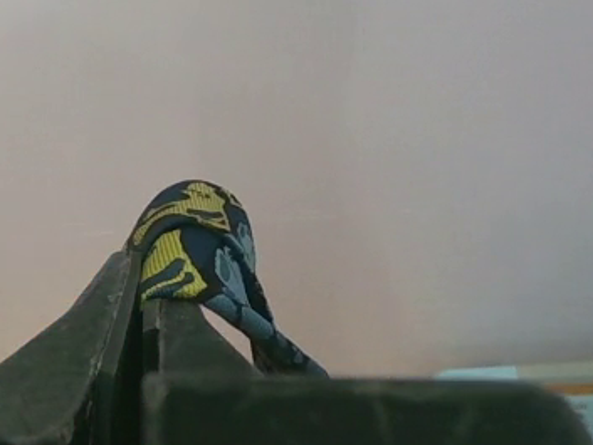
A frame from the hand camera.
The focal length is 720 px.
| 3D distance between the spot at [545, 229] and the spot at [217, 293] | 40 centimeters |
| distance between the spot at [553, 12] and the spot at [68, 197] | 31 centimeters |
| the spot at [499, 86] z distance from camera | 41 centimeters |
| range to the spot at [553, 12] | 38 centimeters |
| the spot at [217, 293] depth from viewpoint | 13 centimeters |
